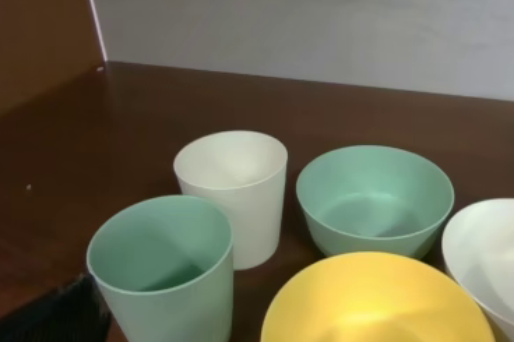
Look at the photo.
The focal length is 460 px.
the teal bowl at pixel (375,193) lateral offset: Right 2 in
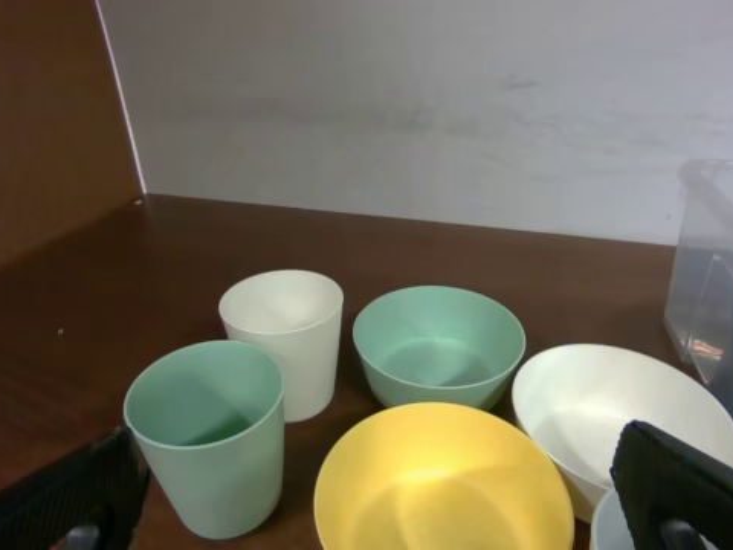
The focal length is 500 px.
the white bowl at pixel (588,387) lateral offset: Right 6 in
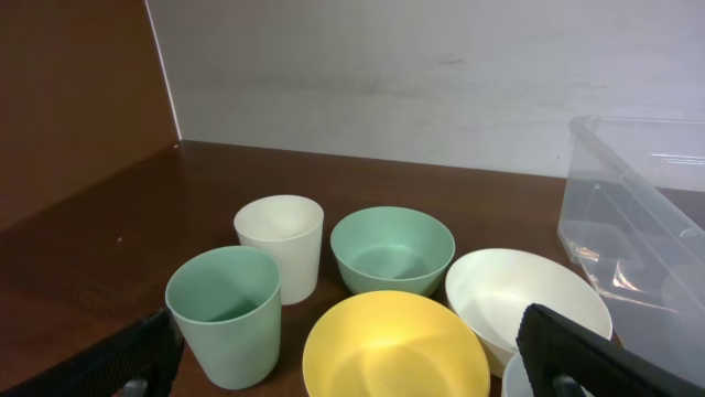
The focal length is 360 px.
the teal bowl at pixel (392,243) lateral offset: Right 2 in
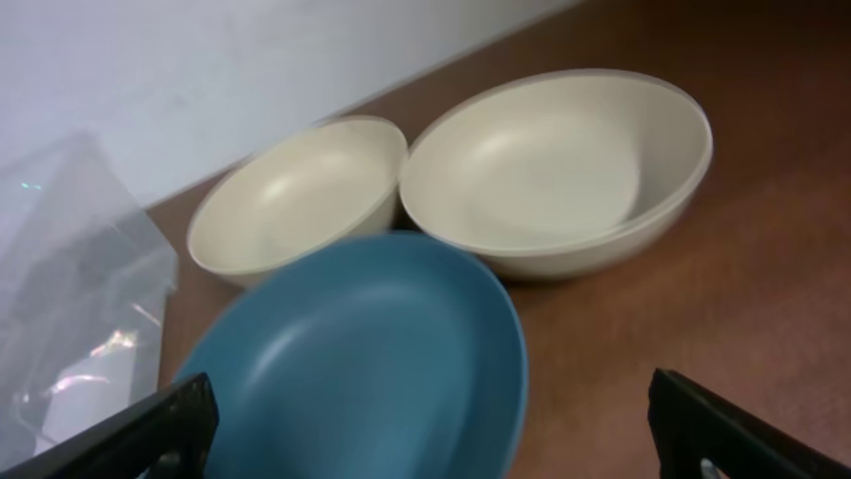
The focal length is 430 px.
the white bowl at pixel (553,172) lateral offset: Right 4 in
